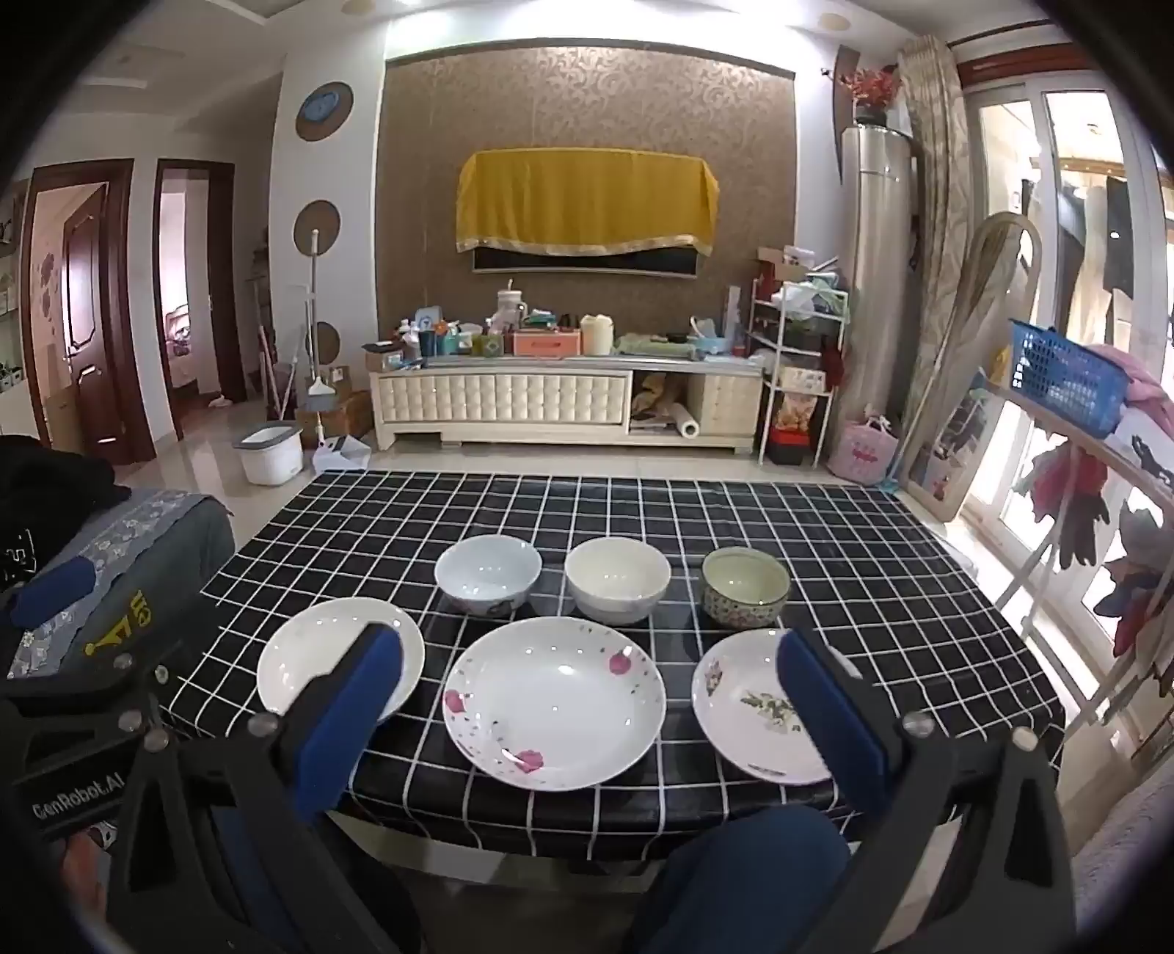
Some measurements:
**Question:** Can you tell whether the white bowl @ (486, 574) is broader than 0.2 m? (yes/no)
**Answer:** No.

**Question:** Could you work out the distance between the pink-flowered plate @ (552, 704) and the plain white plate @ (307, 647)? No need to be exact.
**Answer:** 0.26 m.

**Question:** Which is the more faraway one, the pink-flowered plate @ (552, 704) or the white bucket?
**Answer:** The white bucket.

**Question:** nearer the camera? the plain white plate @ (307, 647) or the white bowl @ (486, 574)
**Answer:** The plain white plate.

